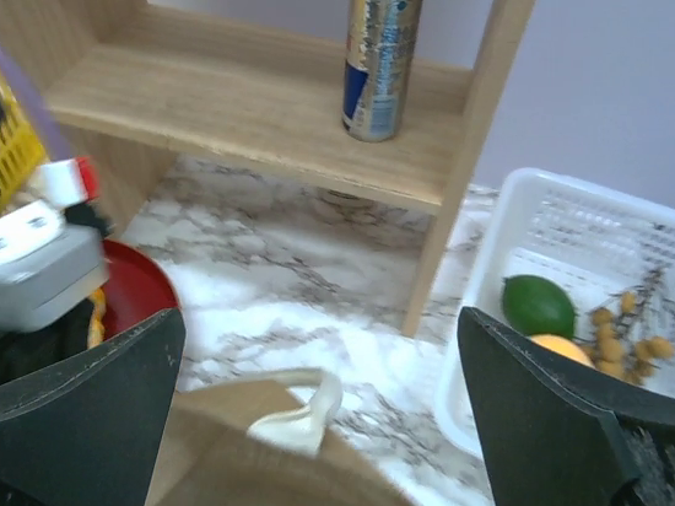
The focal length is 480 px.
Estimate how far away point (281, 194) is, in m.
0.666
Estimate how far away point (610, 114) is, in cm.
58.1
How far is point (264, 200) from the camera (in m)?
0.659
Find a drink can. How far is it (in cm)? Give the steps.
Location: (382, 47)
Edge pixels: (346, 46), (414, 51)
Size in pixels = sqrt((414 - 346)**2 + (51 - 46)**2) = 68 px
Physical size ~ 5.1 cm
Distance = focal length * physical size / size in pixels = 480 * 5.1 / 68 = 36.0 cm
